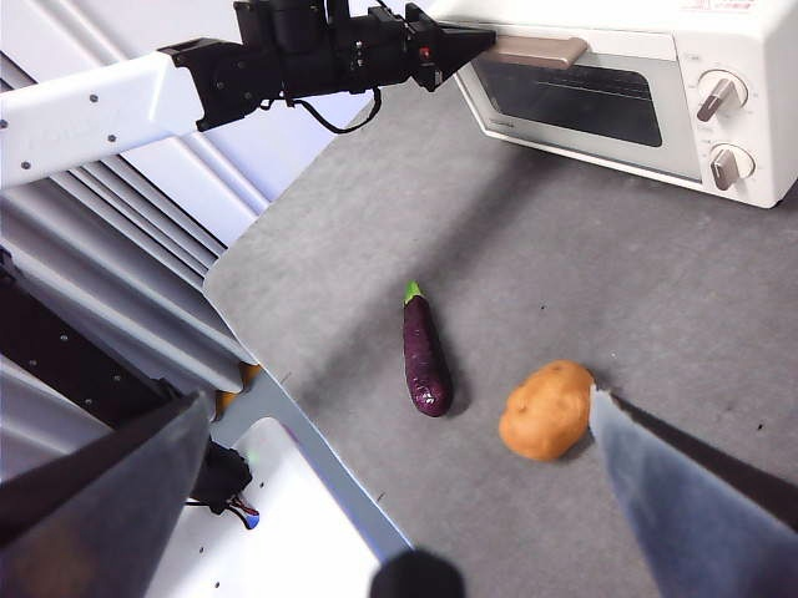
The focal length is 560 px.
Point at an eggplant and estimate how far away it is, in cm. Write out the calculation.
Position in the image: (424, 353)
Endpoints: (403, 356), (442, 344)
Span in the image = sqrt((442 - 403)^2 + (356 - 344)^2) = 41 px
Physical span ≈ 4.4 cm
Distance from the camera = focal length * physical span / span in the image = 560 * 4.4 / 41 = 60.1 cm
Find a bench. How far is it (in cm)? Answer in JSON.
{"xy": [624, 287], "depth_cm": 53.8}
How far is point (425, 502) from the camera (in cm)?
51.6
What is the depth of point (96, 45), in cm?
122.3
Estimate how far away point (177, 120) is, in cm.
42.0
